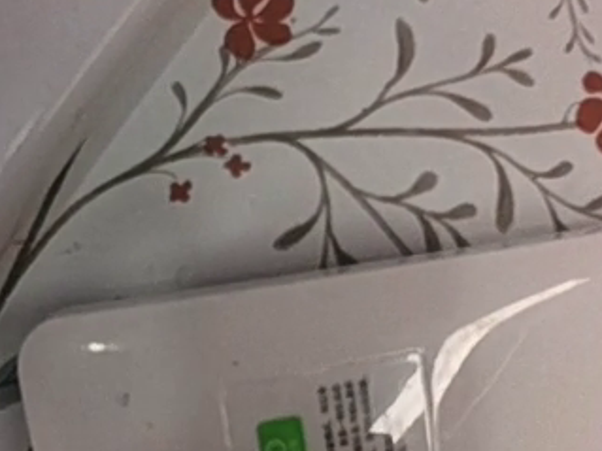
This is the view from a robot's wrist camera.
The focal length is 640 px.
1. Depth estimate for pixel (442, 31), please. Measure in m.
about 0.116 m
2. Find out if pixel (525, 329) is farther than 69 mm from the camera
yes
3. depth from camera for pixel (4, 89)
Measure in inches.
about 3.4 in
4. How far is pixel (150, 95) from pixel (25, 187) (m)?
about 0.028 m
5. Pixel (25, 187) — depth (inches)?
about 3.5 in
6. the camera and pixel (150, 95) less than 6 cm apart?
no
